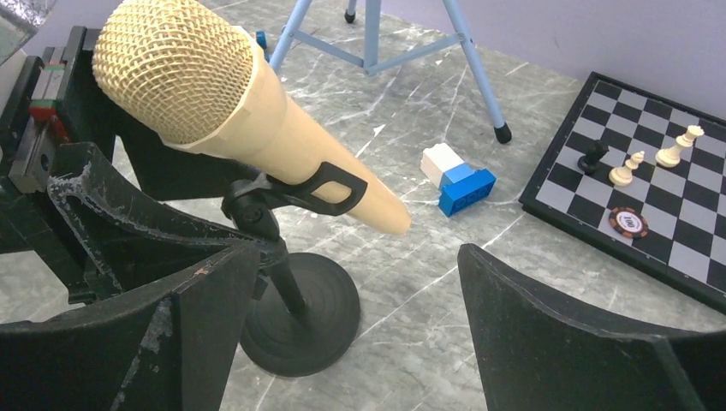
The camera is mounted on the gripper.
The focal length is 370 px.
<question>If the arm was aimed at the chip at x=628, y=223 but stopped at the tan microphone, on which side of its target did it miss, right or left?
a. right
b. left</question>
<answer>b. left</answer>
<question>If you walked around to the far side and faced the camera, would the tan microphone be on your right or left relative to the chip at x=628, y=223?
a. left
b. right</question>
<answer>b. right</answer>
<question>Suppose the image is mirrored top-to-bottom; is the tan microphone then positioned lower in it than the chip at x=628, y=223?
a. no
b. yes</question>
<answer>b. yes</answer>
